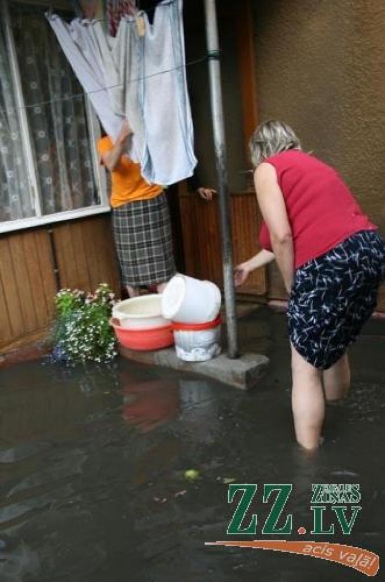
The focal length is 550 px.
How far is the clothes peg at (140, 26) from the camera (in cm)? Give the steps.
Edge pixels: (140, 16), (141, 36)
Real size ≈ 13.2 cm
Apparent size = √((141 − 140)² + (36 − 16)²) = 20 px
Distance = focal length × real size / apparent size = 550 × 13.2 / 20 = 363.0 cm
